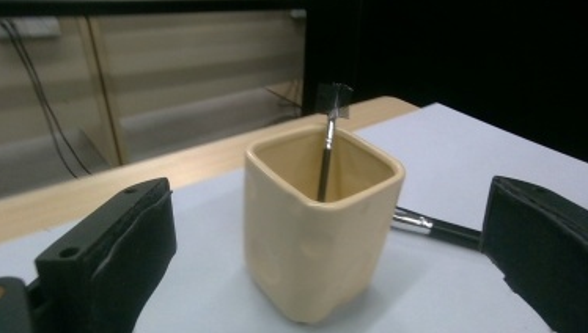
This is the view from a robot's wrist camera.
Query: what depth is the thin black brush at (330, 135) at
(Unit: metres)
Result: 0.243 metres
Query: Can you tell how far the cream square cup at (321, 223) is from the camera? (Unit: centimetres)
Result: 17.6 centimetres
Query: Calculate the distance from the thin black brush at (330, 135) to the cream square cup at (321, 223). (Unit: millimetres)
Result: 86 millimetres
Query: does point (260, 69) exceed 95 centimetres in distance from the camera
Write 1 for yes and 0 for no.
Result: 1
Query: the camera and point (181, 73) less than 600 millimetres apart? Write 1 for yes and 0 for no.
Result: 0
